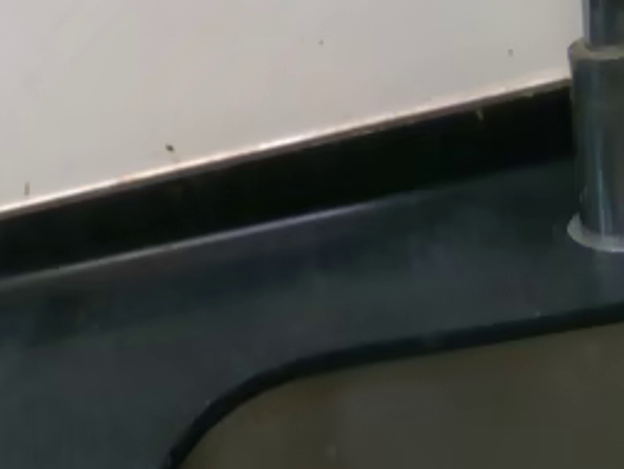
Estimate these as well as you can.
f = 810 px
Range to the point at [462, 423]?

39.1 centimetres from the camera.

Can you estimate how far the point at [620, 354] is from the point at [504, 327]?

4.8 centimetres or so.

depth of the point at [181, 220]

It's 50.9 centimetres away.

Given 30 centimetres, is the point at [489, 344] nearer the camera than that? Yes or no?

No.

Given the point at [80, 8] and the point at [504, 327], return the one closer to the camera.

The nearer one is the point at [504, 327].

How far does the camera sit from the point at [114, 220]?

50.6 centimetres or so.

